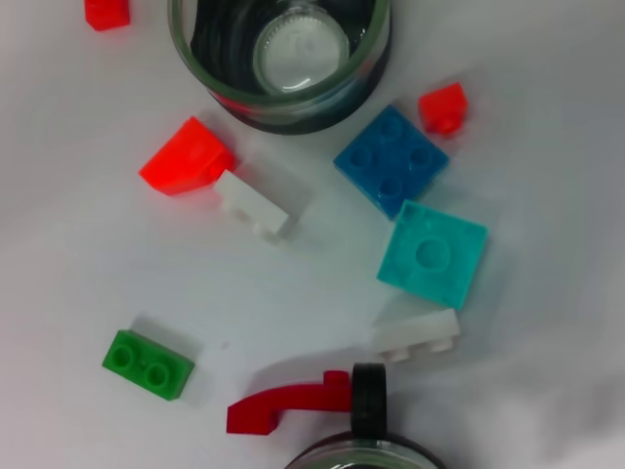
Can you tell how far the spot at [262, 112] is from the camera in m? Round it.
Answer: 0.21 meters.
How much distance separates the camera from the spot at [478, 131] in m? Round it.
Answer: 0.23 meters.
How far is it from the spot at [17, 217] over to the spot at [462, 272] in m? Round it.
Answer: 0.19 meters.
Out of the spot at [79, 216] and the spot at [462, 272], which is closer in?
Answer: The spot at [462, 272].
